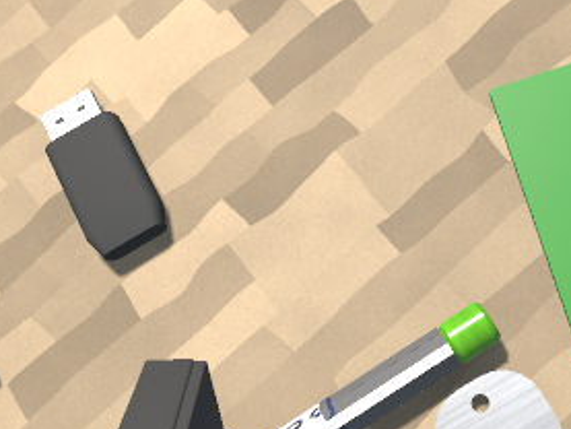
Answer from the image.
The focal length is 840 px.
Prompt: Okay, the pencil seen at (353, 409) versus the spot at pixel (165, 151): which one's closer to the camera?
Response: The pencil seen at (353, 409) is nearer the lens.

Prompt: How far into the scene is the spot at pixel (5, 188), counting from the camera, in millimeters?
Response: About 230mm.

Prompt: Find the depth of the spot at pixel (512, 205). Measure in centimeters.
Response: That's 19.2cm.

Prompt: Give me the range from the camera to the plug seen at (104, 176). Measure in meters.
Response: The plug seen at (104, 176) sits about 0.214m away.

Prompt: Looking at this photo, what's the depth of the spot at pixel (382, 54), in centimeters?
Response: It's about 21.2cm away.

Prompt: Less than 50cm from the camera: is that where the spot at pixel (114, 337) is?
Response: yes

